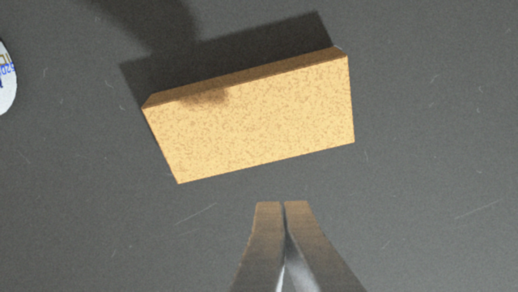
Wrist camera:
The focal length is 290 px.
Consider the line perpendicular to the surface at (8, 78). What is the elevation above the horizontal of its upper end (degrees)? 0
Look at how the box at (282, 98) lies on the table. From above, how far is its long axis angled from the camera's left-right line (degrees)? 14
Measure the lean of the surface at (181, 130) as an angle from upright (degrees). 90
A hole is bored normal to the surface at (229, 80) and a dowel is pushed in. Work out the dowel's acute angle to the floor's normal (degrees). 90
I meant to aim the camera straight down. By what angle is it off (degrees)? 30
